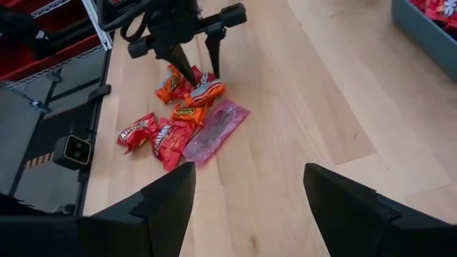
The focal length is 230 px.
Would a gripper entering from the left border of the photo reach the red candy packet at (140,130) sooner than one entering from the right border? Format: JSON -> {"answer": "yes"}
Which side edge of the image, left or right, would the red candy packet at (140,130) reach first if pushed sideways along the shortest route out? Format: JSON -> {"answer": "left"}
